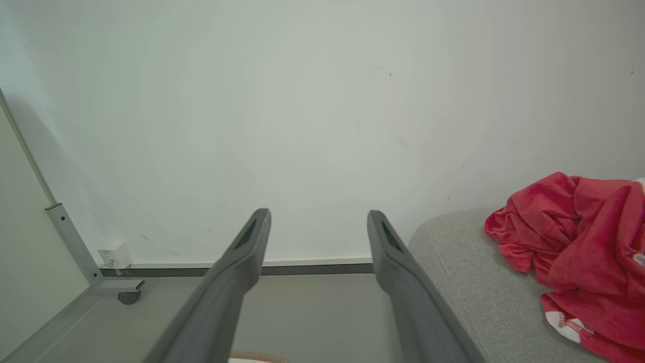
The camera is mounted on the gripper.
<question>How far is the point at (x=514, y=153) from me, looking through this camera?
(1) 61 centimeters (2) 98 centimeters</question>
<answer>(1) 61 centimeters</answer>
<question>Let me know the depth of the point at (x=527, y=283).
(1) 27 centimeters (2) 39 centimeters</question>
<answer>(1) 27 centimeters</answer>
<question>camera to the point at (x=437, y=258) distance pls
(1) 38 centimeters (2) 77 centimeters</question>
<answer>(1) 38 centimeters</answer>
